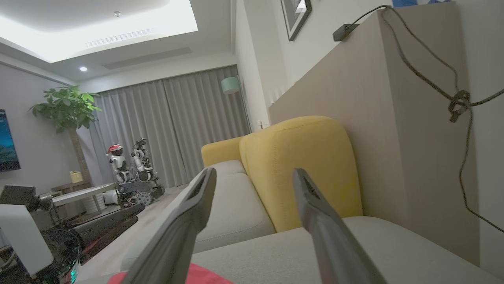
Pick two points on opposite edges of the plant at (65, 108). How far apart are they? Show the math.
Physical size ≈ 59.3 cm
Edge pixels: (62, 86), (68, 127)
Size in the image = √((68 - 62)² + (127 - 86)²) = 41 px
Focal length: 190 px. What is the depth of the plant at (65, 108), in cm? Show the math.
Depth = focal length · physical size / size in the image = 190 · 59.3 / 41 = 274.8 cm
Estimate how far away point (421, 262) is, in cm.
31.9
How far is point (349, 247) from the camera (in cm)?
6.4
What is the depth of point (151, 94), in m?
3.600
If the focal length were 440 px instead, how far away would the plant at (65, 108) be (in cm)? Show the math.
Depth = focal length · physical size / size in the image = 440 · 59.3 / 41 = 636.4 cm
